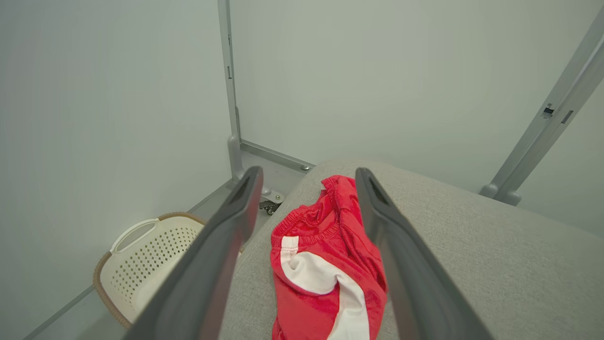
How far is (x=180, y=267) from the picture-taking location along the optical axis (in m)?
0.061

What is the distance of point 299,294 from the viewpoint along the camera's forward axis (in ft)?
0.792

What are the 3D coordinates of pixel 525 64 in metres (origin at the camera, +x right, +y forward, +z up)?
(0.535, 0.529, 0.235)

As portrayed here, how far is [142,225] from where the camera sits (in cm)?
55.1

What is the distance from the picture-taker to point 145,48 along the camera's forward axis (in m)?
0.445

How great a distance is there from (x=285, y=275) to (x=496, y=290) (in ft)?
0.879

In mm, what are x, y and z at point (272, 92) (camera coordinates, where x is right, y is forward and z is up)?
(-113, 891, 271)

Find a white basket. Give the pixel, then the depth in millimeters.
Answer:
[142,255], 548 millimeters

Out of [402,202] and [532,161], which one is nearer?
[402,202]

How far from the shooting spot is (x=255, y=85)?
2.994 feet

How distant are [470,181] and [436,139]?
177mm

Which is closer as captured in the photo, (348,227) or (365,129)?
(348,227)

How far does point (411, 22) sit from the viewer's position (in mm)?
595

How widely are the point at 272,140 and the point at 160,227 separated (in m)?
0.554

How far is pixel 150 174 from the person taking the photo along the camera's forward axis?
0.545 metres

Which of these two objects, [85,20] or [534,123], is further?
[534,123]

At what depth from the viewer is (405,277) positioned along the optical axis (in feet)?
0.202

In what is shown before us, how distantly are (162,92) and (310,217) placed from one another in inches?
17.07
